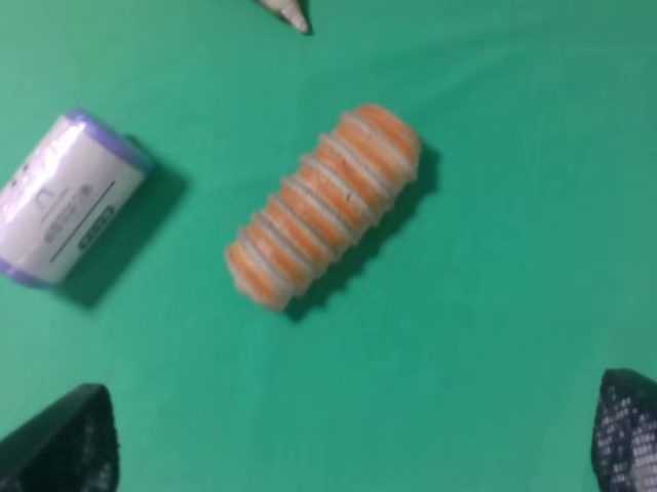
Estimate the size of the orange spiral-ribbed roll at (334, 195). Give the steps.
Actual size ≈ 14.1 cm
Edges: (248, 295), (400, 120)
Size in the image = √((400 − 248)² + (295 − 120)²) = 232 px
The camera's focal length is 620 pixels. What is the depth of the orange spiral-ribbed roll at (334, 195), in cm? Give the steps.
Distance = focal length × actual size / size in the image = 620 × 14.1 / 232 = 37.7 cm
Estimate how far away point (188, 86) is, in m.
0.46
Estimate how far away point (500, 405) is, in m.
0.36
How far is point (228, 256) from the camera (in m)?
0.39
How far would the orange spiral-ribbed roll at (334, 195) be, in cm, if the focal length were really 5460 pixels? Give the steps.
Distance = focal length × actual size / size in the image = 5460 × 14.1 / 232 = 331.8 cm
